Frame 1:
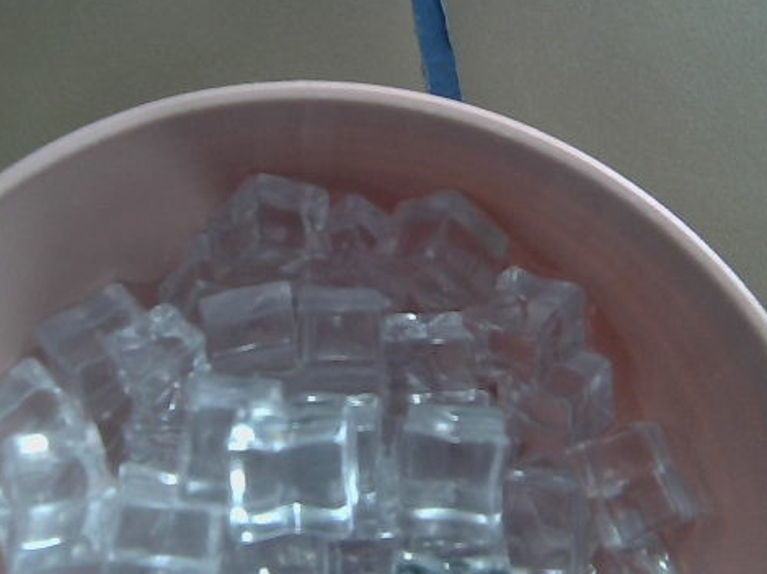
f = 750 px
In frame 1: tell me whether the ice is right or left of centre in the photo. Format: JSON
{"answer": "left"}
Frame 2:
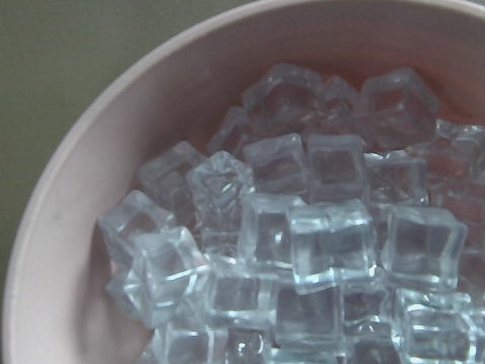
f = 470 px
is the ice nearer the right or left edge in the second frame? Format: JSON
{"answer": "right"}
